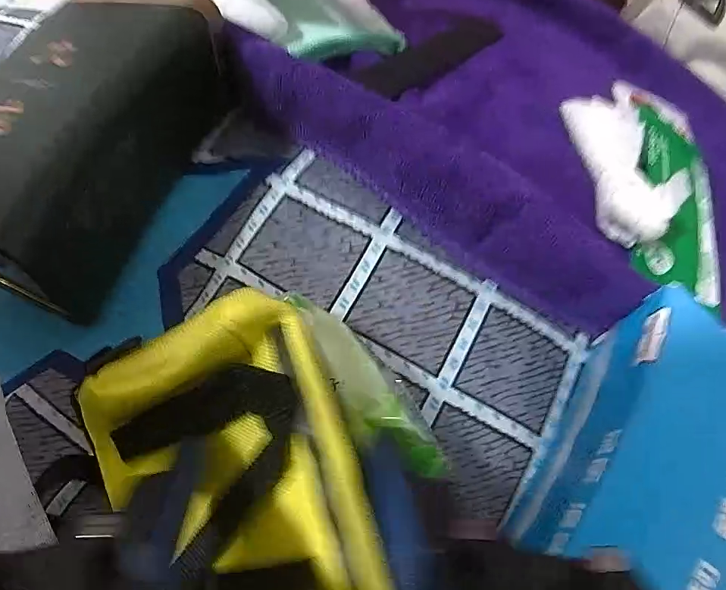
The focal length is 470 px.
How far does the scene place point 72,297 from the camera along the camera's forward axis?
128 mm

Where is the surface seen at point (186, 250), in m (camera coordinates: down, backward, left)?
(-0.017, -0.162, 0.064)

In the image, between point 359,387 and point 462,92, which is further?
point 462,92

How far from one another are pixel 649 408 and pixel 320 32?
198 mm

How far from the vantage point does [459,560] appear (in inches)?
2.75

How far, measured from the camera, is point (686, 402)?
0.099m

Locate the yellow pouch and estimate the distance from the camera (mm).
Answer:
(262,463), 99 mm

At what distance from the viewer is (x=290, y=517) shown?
96 mm

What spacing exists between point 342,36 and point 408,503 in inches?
7.79

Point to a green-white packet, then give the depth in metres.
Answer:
(658, 174), 0.198 metres

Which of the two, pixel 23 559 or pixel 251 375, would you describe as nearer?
pixel 23 559

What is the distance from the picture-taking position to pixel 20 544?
0.346 feet

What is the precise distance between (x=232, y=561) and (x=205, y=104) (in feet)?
0.518

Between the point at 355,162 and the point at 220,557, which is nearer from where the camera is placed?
the point at 220,557

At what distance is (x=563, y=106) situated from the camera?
0.208m

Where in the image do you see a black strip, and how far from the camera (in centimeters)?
(430, 54), 21.8 centimeters

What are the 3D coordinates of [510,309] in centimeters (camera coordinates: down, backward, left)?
(0.5, -16.6, -5.4)

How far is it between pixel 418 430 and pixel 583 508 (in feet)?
0.173

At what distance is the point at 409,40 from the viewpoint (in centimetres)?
22.3

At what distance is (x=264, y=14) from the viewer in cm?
17.8
